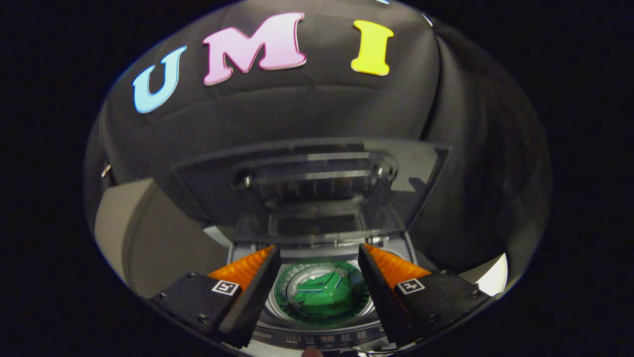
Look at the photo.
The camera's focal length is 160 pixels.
Euclidean distance the point at <191, 133> to the point at <346, 74> (inches) = 25.3
the point at <346, 74> distance to camera (inches) = 17.0
depth to the point at <245, 93> (inches) = 16.7
